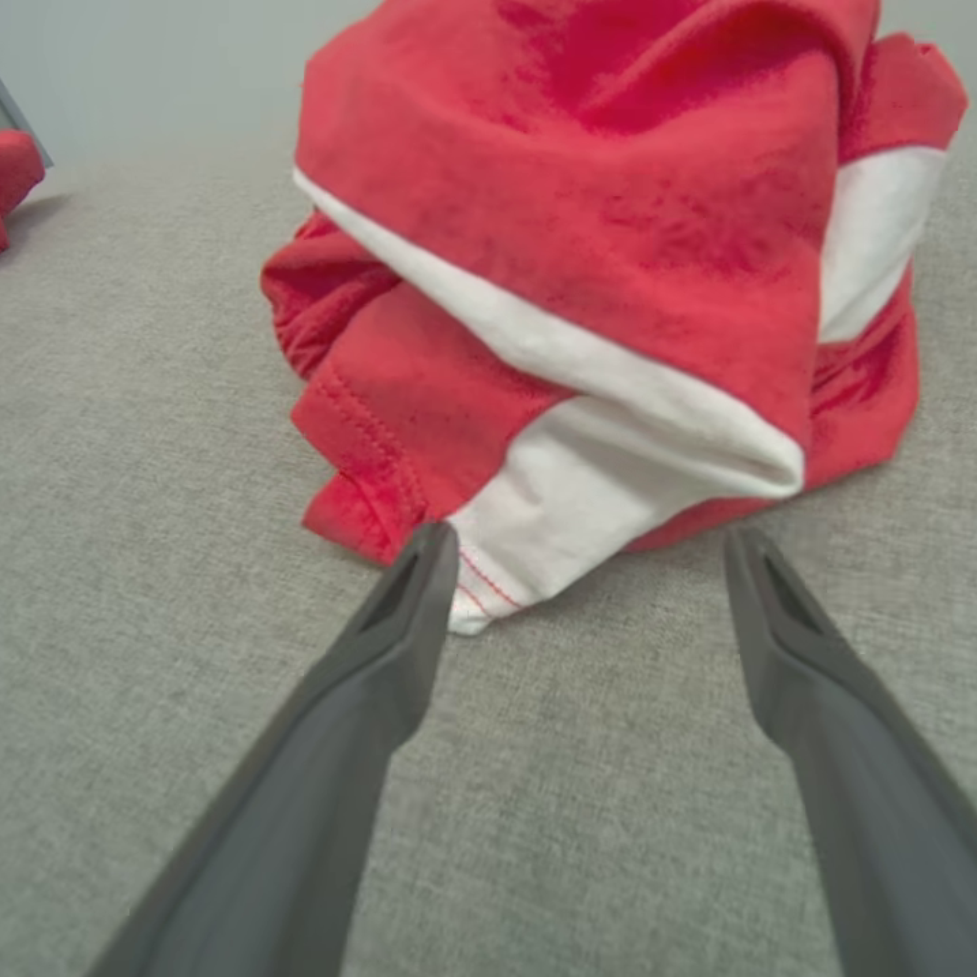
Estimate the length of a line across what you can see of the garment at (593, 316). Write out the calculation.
Physical span: about 16.2 cm
Opposite edges: (275, 316), (913, 316)
Apparent span = 913 - 275 = 638 px
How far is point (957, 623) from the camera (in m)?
0.125
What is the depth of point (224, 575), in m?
0.164
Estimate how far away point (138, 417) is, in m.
0.213
